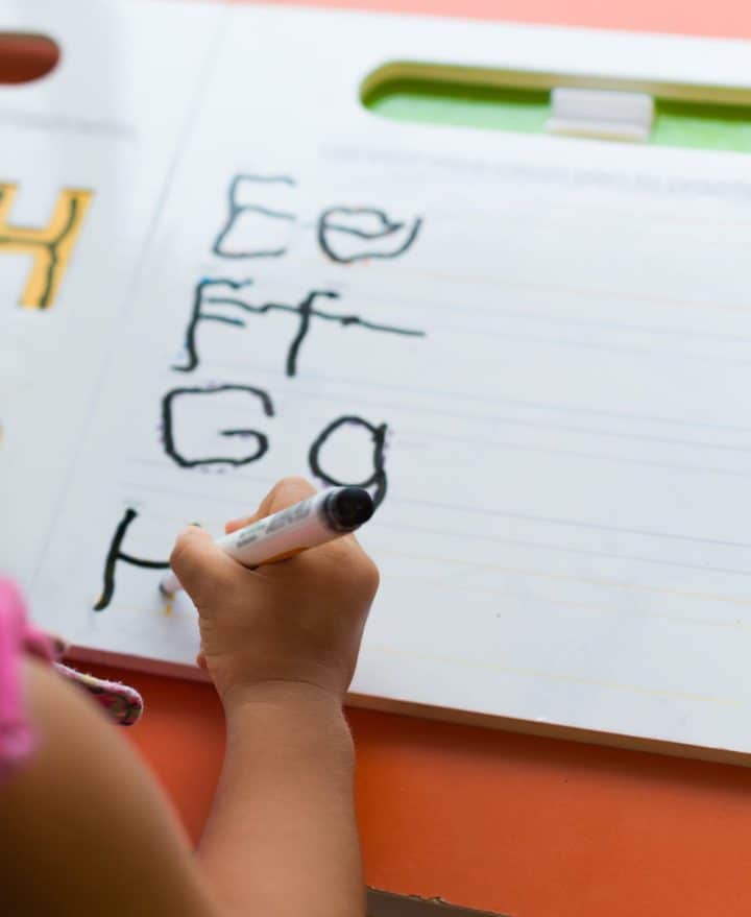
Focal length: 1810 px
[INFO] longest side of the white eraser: 50 millimetres
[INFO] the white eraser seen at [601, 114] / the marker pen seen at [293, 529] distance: 325 millimetres
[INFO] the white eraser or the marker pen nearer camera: The marker pen
